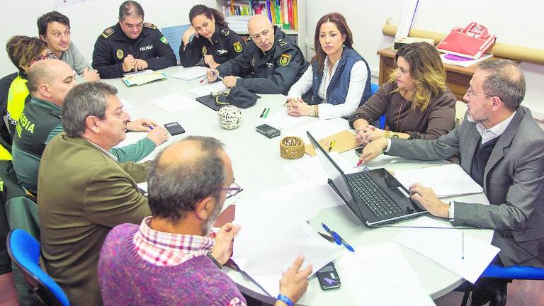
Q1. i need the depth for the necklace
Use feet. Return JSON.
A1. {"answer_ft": 7.7}

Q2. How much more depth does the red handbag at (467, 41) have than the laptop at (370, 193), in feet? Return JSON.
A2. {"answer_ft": 4.1}

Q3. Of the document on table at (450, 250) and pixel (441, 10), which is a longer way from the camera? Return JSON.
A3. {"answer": "pixel (441, 10)"}

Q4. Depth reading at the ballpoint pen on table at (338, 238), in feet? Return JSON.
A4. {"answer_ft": 5.1}

